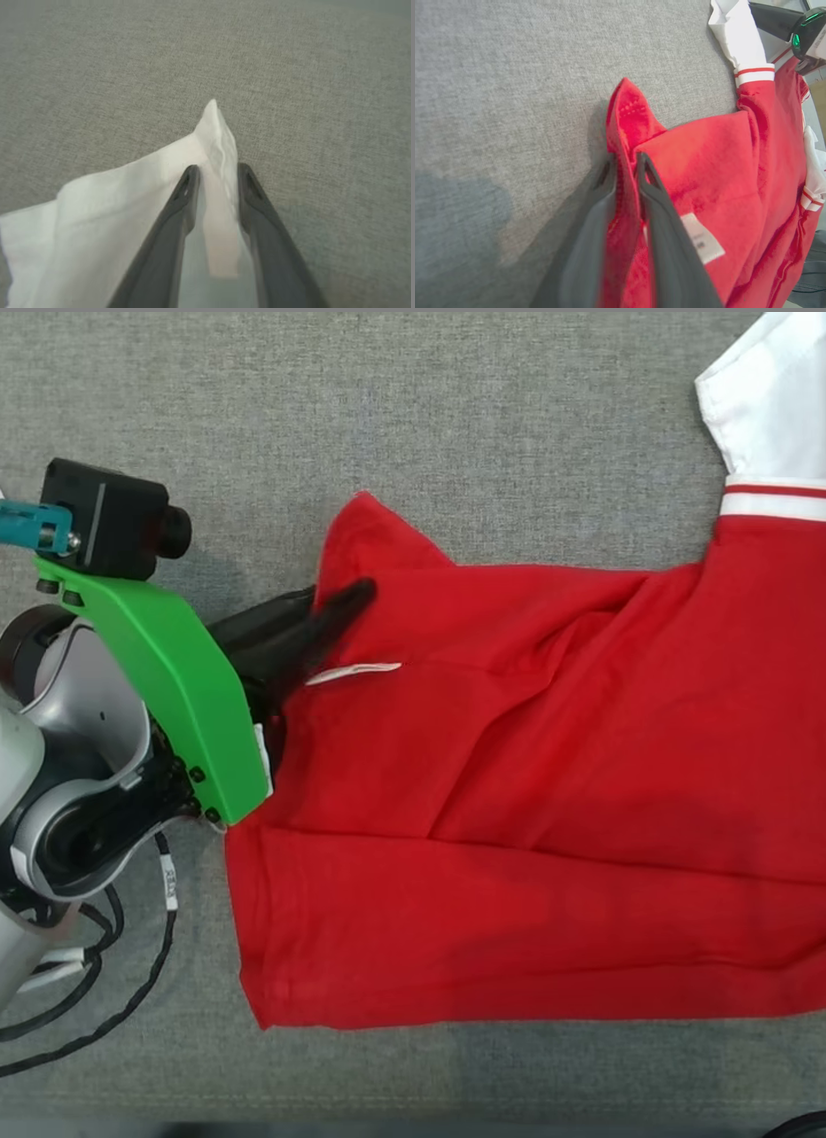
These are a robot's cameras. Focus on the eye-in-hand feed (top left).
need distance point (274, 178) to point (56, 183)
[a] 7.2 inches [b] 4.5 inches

b

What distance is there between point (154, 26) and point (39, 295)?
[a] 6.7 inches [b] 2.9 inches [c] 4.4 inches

a

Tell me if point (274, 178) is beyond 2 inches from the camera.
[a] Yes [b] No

a

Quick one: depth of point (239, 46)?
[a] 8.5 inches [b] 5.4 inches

b

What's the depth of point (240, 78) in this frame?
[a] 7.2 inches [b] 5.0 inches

b

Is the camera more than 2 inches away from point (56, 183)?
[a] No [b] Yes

b

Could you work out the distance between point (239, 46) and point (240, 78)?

1.1 inches.

